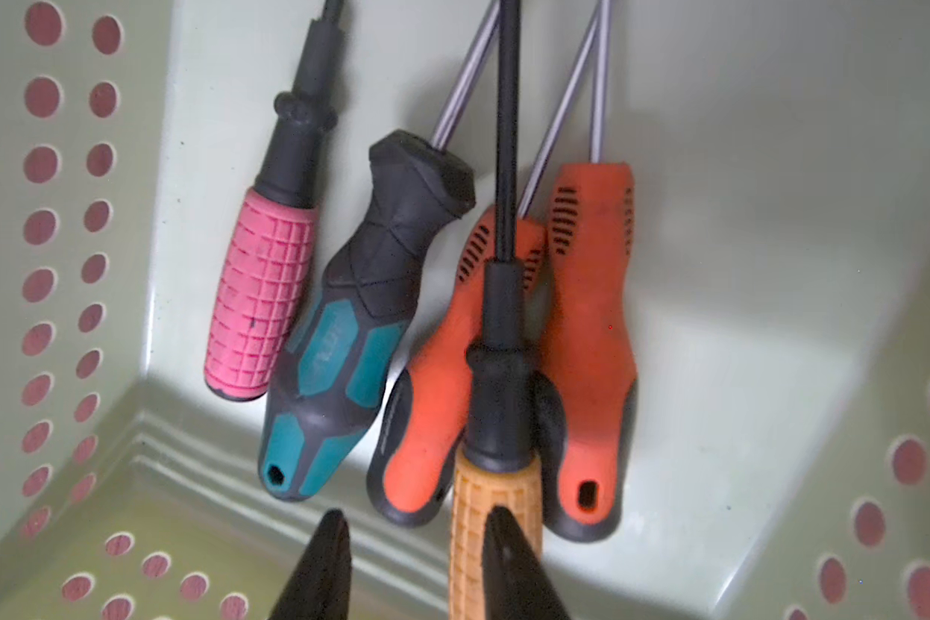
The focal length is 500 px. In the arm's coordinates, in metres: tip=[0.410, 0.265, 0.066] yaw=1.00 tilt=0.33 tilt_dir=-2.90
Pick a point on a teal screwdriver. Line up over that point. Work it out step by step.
Teal screwdriver: at (328, 375)
Going straight down, the gripper lands at: (447, 483)
Error right in the picture ≈ -0.032 m
Error up in the picture ≈ 0.016 m
Picture right, in the arm's axes = (cos(yaw), sin(yaw)) = (cos(1.00), sin(1.00)) = (0.540, 0.841)
Picture up, in the arm's axes = (-sin(yaw), cos(yaw)) = (-0.841, 0.540)
Move = error right × picture right + error up × picture up = -0.032 × (0.540, 0.841) + 0.016 × (-0.841, 0.540) = (-0.031, -0.018) m
Target = tip + move = (0.410, 0.265) + (-0.031, -0.018) = (0.379, 0.247) m
Length of the move = √((-0.031)² + (-0.018)²) = 0.036 m
Lined up before the move (within 0.02 m)? 0.036 ≥ 0.02, so no
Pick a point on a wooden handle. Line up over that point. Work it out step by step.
Wooden handle: at (467, 580)
Going straight down, the gripper lands at: (447, 483)
Error right in the picture ≈ 0.006 m
Error up in the picture ≈ -0.017 m
Picture right, in the arm's axes = (cos(yaw), sin(yaw)) = (cos(1.00), sin(1.00)) = (0.540, 0.841)
Picture up, in the arm's axes = (-sin(yaw), cos(yaw)) = (-0.841, 0.540)
Move = error right × picture right + error up × picture up = 0.006 × (0.540, 0.841) + (-0.017) × (-0.841, 0.540) = (0.018, -0.004) m
Target = tip + move = (0.410, 0.265) + (0.018, -0.004) = (0.428, 0.261) m
Length of the move = √(0.018² + (-0.004)²) = 0.018 m
Lined up before the move (within 0.02 m)? 0.018 < 0.02, so yes
